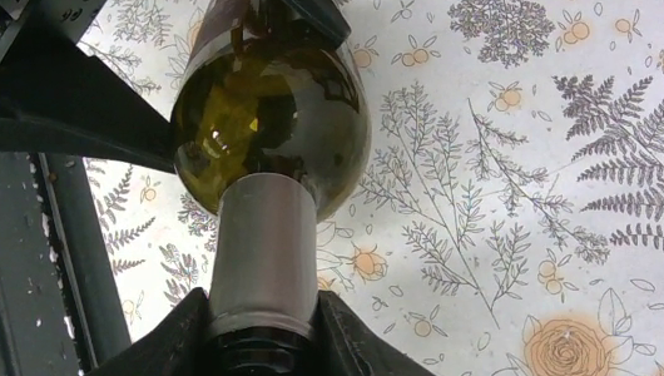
[request] The surface at [335, 226] — depth?
[reply] Roughly 33.1 cm
[request] Need depth of the surface at [120, 197] from the camera.
[reply] Roughly 34.2 cm
[request] Work out how far the surface at [350, 263] is from the camera's viewpoint.
[reply] Roughly 32.4 cm
[request] How far do you reckon the surface at [139, 285] is from the surface at [559, 21]?
[reply] Roughly 30.8 cm
